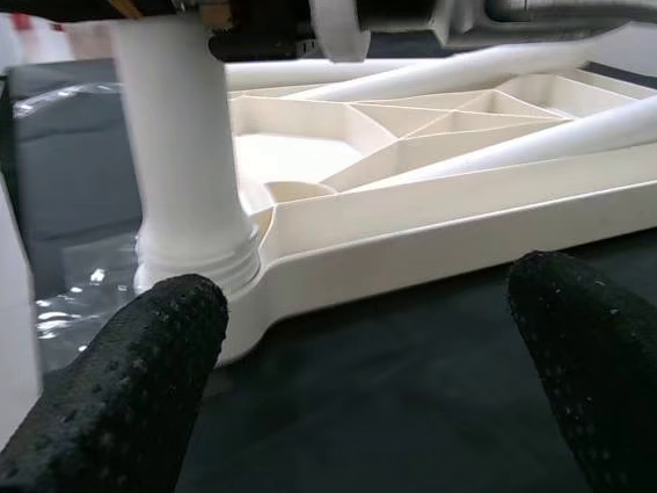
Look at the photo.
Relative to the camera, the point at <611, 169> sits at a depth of 290 millimeters.
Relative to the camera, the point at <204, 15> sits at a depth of 130 millimeters.
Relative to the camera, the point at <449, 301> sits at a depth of 242 millimeters.
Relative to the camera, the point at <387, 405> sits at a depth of 188 millimeters.
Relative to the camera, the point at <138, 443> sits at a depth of 63 millimeters.
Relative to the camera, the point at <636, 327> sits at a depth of 67 millimeters.
